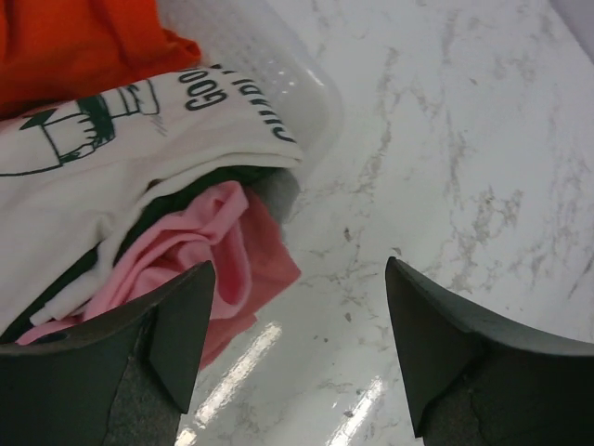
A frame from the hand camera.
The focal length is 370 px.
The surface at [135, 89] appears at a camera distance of 25 centimetres.
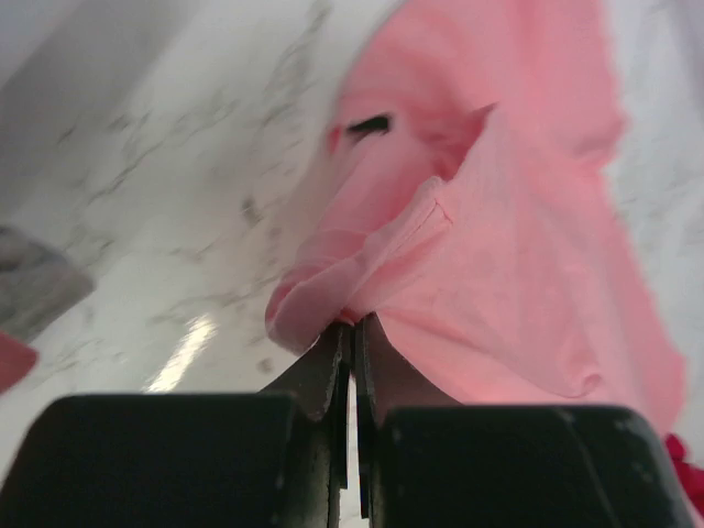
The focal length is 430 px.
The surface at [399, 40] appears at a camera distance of 27 centimetres.
